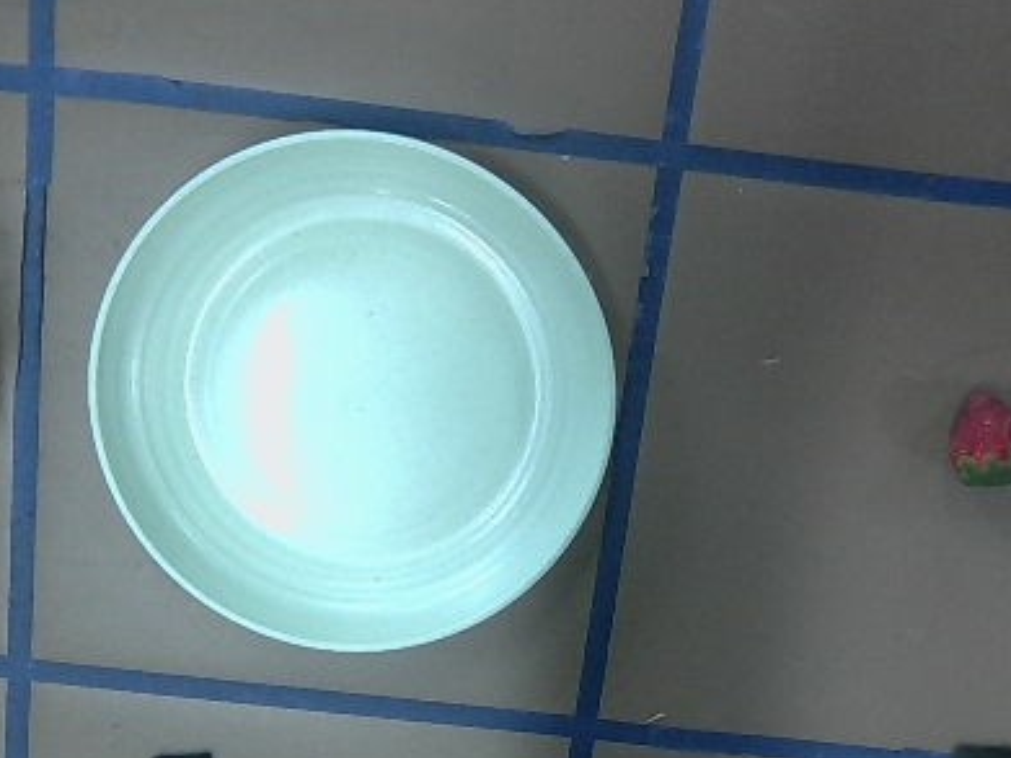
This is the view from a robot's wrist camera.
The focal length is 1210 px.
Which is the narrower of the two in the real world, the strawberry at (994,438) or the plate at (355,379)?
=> the strawberry
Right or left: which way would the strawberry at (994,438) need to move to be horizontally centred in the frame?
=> left
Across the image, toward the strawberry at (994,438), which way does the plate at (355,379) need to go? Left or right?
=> right
